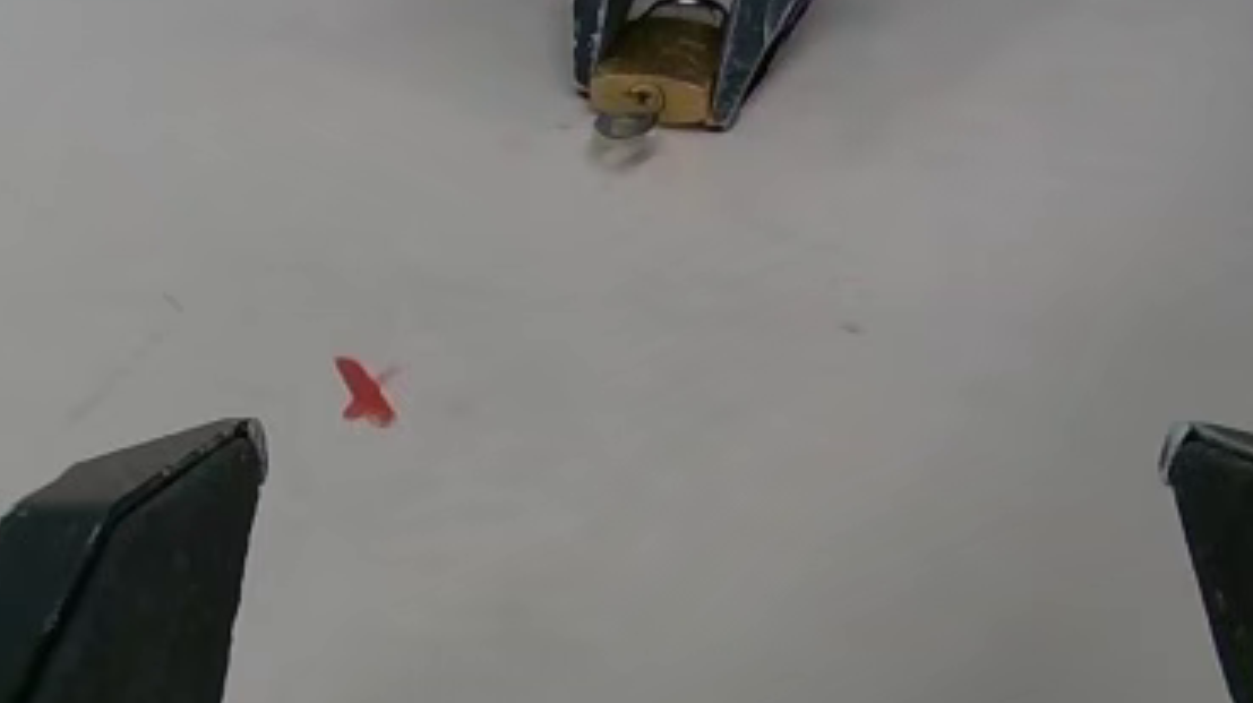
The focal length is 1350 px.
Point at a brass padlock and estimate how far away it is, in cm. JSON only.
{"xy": [653, 76], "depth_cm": 24.3}
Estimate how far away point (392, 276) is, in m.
0.214
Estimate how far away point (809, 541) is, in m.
0.178
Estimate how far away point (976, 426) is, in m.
0.195
